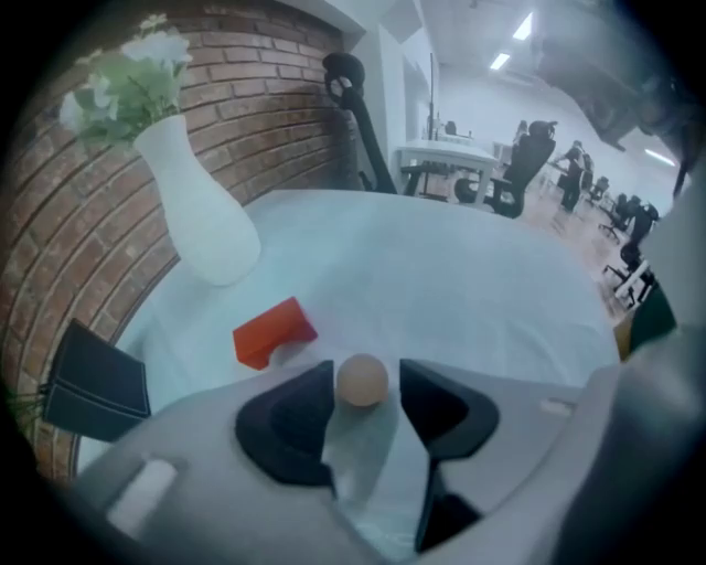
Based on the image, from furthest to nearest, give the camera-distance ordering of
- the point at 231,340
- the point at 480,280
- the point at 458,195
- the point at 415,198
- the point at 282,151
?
the point at 458,195 > the point at 282,151 > the point at 415,198 > the point at 480,280 > the point at 231,340

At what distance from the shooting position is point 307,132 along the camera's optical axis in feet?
1.638

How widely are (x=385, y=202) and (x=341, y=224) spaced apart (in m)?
0.107

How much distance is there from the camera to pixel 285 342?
122 millimetres

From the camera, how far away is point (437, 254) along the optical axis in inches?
7.65

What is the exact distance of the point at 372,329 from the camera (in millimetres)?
141

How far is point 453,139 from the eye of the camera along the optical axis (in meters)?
2.085

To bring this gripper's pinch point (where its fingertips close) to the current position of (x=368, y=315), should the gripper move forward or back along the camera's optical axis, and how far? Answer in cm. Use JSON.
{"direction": "forward", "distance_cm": 4.1}

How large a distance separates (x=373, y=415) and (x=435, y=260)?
0.169 m

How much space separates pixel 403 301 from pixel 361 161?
3.258 feet

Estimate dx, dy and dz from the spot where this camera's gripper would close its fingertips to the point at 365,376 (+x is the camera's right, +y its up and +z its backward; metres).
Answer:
(-0.004, -0.002, 0.022)

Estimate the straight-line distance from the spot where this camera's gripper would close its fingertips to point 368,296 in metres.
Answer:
0.066

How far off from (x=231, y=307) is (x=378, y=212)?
263 millimetres

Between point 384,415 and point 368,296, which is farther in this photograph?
point 368,296

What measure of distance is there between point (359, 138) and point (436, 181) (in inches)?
78.66

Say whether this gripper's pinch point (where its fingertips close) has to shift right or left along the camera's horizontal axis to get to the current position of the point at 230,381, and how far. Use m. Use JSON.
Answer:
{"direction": "left", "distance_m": 0.125}

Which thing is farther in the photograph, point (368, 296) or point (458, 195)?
point (458, 195)

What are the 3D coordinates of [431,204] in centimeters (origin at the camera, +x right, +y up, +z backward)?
(13.7, 14.5, -28.3)

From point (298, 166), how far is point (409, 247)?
58.7 centimetres

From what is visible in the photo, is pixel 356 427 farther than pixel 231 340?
No

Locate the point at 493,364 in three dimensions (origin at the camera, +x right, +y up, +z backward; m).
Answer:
(0.111, -0.069, -0.106)

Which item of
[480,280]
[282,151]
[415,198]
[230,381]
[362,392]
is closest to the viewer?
[362,392]

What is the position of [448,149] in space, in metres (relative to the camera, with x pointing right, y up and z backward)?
(0.517, 0.764, -0.743)

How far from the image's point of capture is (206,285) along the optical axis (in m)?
0.198

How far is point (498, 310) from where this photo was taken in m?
0.136

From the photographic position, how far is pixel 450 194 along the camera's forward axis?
1.835 m

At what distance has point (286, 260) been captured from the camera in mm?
212
